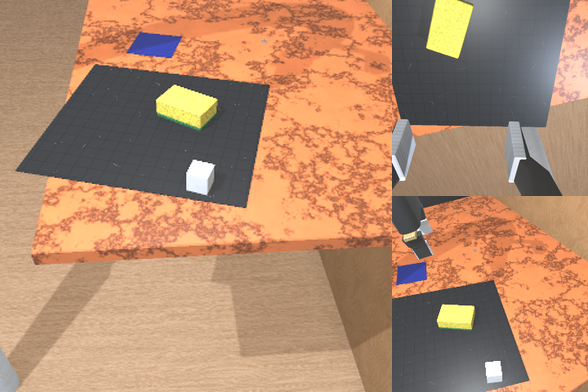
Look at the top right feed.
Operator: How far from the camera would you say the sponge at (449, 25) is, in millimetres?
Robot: The camera is 343 mm from the sponge at (449, 25).
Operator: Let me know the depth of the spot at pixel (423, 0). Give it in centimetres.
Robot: Close to 35.6 cm.
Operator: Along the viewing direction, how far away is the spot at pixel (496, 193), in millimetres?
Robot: About 1984 mm from the camera.
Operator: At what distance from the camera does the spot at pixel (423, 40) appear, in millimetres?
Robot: Estimated at 389 mm.
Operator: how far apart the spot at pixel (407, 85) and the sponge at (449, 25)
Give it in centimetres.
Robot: It's about 17.5 cm.
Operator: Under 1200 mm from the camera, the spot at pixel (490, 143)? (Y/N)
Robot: N.
